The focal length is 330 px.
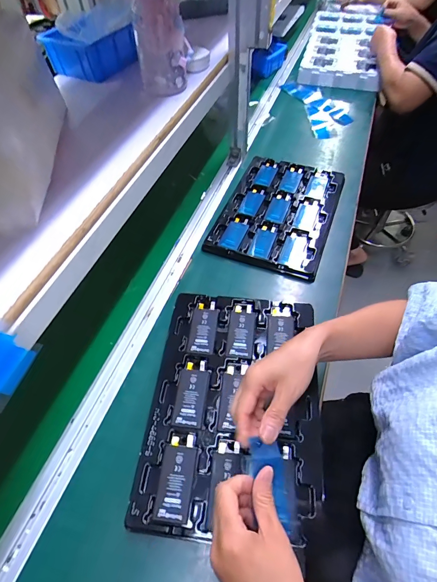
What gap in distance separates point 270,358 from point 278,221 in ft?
1.333

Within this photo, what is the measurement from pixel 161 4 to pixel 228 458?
0.640 meters

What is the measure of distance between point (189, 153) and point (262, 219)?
0.247 metres

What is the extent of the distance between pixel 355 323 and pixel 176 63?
499mm

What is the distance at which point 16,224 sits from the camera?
39.4 centimetres

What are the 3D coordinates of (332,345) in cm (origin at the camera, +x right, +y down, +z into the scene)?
(14.0, 6.7, 41.1)

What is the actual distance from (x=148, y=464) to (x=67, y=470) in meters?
0.133

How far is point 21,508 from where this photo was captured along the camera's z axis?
17.39 inches

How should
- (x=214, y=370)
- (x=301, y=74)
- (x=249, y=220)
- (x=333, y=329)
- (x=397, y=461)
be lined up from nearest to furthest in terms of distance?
(x=397, y=461) → (x=333, y=329) → (x=214, y=370) → (x=249, y=220) → (x=301, y=74)

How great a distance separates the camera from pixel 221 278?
2.113 feet

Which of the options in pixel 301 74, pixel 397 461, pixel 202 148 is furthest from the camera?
pixel 301 74

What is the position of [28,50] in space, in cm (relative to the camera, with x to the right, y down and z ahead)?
(-27.8, -35.3, 48.9)

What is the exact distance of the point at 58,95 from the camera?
55.6 centimetres

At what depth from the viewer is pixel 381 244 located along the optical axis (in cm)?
146.5

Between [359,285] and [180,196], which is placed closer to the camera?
[180,196]

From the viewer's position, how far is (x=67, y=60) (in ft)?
2.021

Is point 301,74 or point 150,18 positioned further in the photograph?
point 301,74

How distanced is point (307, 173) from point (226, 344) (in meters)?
0.497

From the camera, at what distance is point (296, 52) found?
1.247 metres

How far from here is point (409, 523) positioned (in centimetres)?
27.8

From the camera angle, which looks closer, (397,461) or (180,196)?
(397,461)

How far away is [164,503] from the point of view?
0.401 meters

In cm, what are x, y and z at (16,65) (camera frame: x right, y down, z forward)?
(-28.7, -32.2, 47.7)
